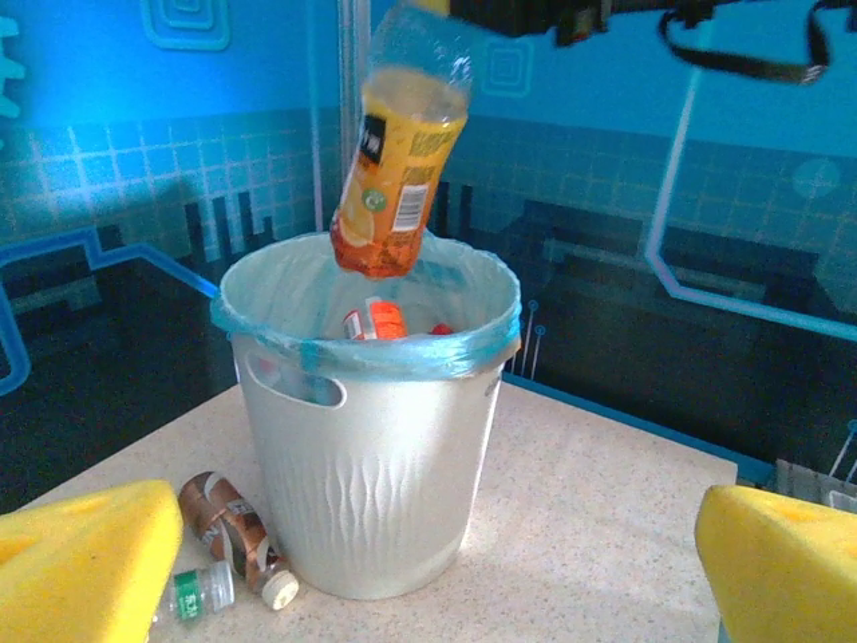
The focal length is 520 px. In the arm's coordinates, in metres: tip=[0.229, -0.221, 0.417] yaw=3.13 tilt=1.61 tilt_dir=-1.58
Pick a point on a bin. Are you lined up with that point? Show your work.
Bin: at (368, 457)
Going straight down, the gripper lands: below the image
Gap right in the image ≈ -0.042 m
Gap up in the image ≈ 0.257 m
Image right, in the arm's axes = (cos(yaw), sin(yaw)) = (cos(3.13), sin(3.13)) = (-1.000, 0.012)
Image up, in the arm's axes = (-sin(yaw), cos(yaw)) = (-0.012, -1.000)
Move = gap right × image right + gap up × image up = -0.042 × (-1.000, 0.012) + 0.257 × (-0.012, -1.000) = (0.039, -0.258) m
Goal = tip + move = (0.229, -0.221) + (0.039, -0.258) = (0.268, -0.479) m
Distance to move = √(0.039² + (-0.258)²) = 0.261 m
Lined up (within 0.02 m)? 0.261 ≥ 0.02, so no
